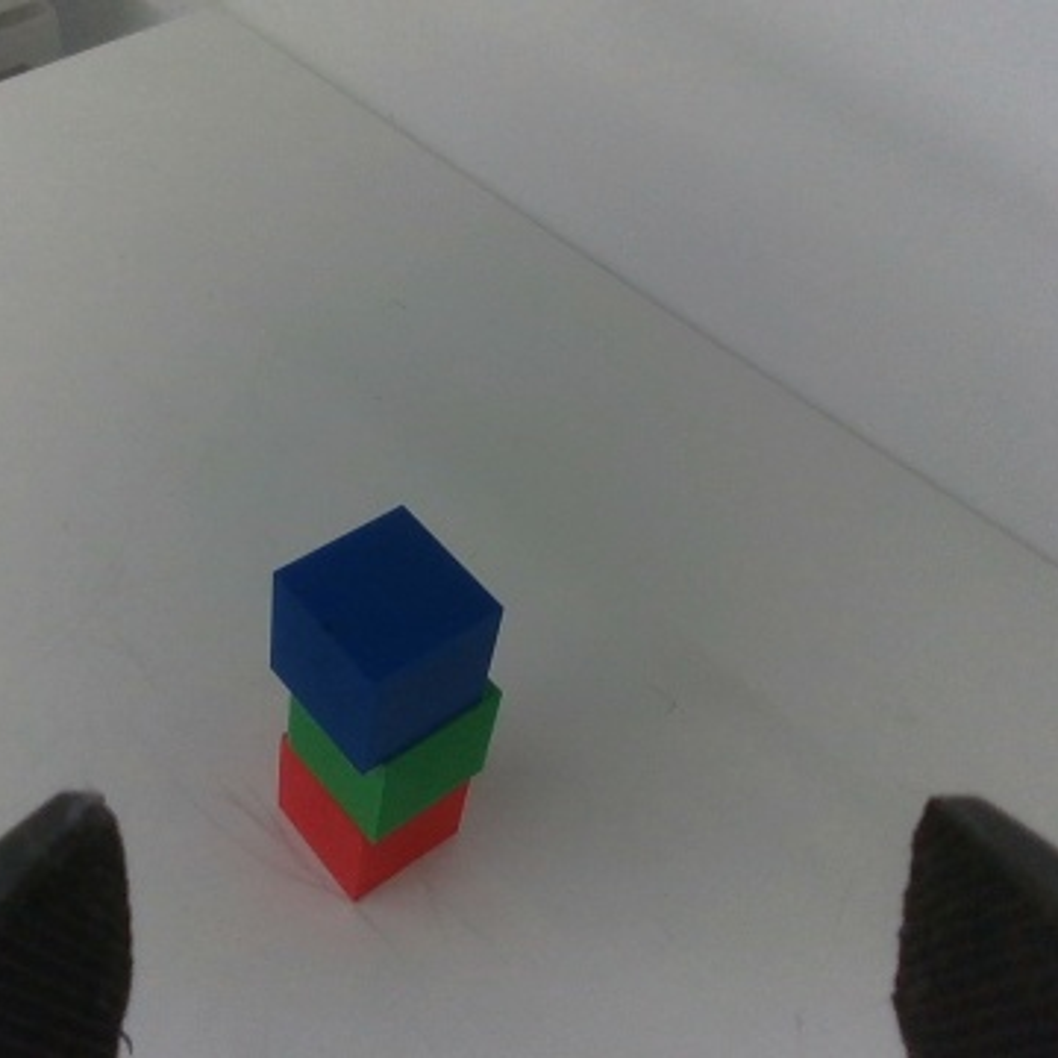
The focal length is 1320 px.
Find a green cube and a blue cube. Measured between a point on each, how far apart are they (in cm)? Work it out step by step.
Green cube: pixel (383, 794), depth ≈ 42.2 cm
Blue cube: pixel (383, 615), depth ≈ 39.3 cm
Gap in the image plane ≈ 5.9 cm
Depth gap = 42.2 − 39.3 = 2.9 cm
Straight-line distance = √(gap in the image plane² + depth gap²) = √(5.9² + 2.9²) = 6.6 cm
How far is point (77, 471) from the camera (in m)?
0.600
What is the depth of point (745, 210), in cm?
67.5
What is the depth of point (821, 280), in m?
0.665
